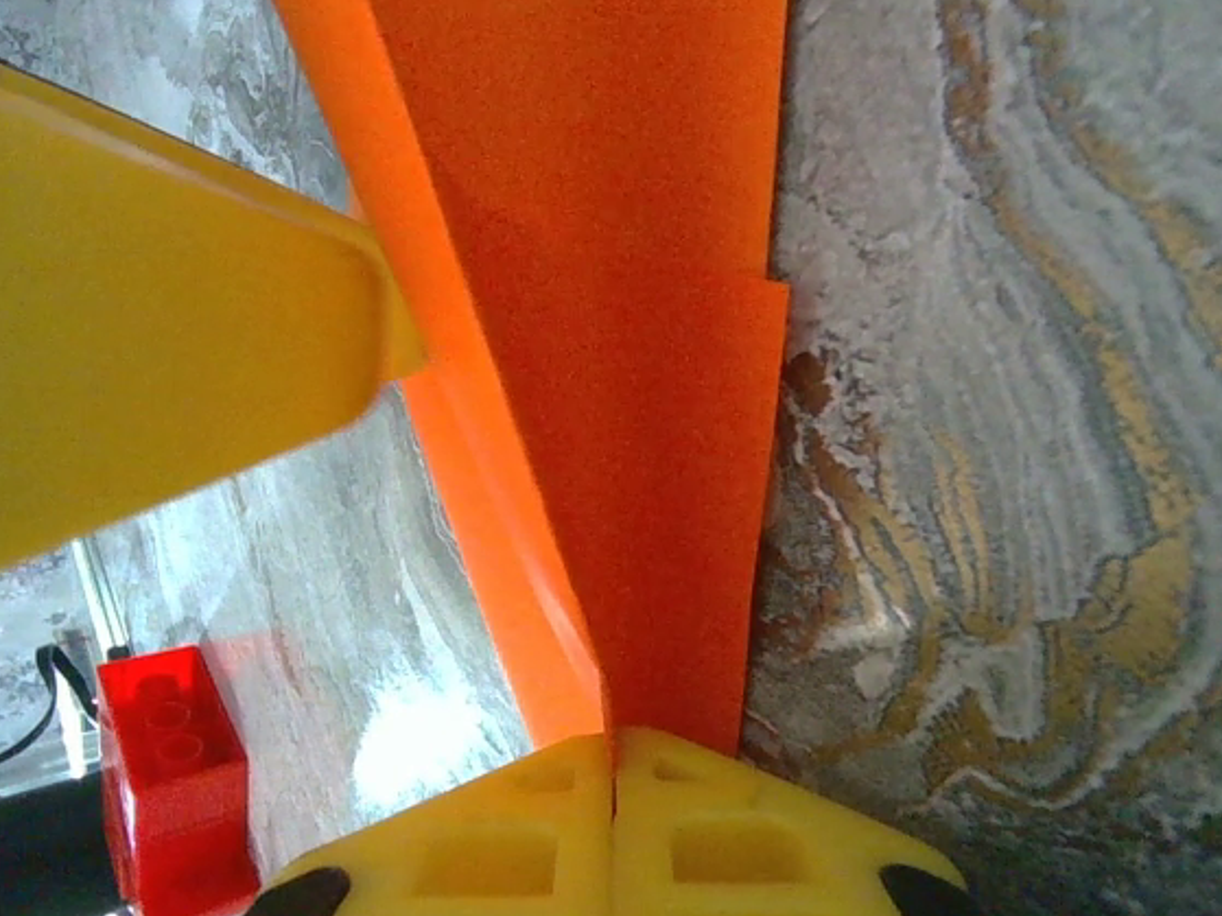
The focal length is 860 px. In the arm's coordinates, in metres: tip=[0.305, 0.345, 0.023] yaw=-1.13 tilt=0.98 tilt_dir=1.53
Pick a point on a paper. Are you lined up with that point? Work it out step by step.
Paper: pixel (604, 254)
Going straight down, the gripper lands at: (666, 757)
Offset right in the picture: about 0.008 m (as if seen from straight overhead; perspective puts the point's pixel left of the landing spot)
Offset up in the picture: about 0.055 m
Picture right, in the arm's axes = (cos(yaw), sin(yaw)) = (cos(-1.13), sin(-1.13)) = (0.427, -0.904)
Picture up, in the arm's axes = (-sin(yaw), cos(yaw)) = (0.904, 0.427)
Move = offset right * picture right + offset up * picture up = 0.008 * (0.427, -0.904) + 0.055 * (0.904, 0.427) = (0.053, 0.016) m
Goal = tip + move = (0.305, 0.345) + (0.053, 0.016) = (0.358, 0.361) m
Distance to move = sqrt(0.053^2 + 0.016^2) = 0.055 m
Lined up (within 0.02 m)? 0.055 >= 0.02, so no
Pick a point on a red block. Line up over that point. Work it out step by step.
Red block: pixel (178, 790)
Going straight down, the gripper lands at: (666, 757)
Offset right in the picture: about -0.200 m
Offset up in the picture: about -0.069 m
Picture right, in the arm's axes = (cos(yaw), sin(yaw)) = (cos(-1.13), sin(-1.13)) = (0.427, -0.904)
Picture up, in the arm's axes = (-sin(yaw), cos(yaw)) = (0.904, 0.427)
Move = offset right * picture right + offset up * picture up = -0.200 * (0.427, -0.904) + (-0.069) * (0.904, 0.427) = (-0.148, 0.151) m
Goal = tip + move = (0.305, 0.345) + (-0.148, 0.151) = (0.157, 0.496) m
Distance to move = sqrt((-0.148)^2 + 0.151^2) = 0.211 m
Lined up already (within 0.02 m)? 0.211 >= 0.02, so no
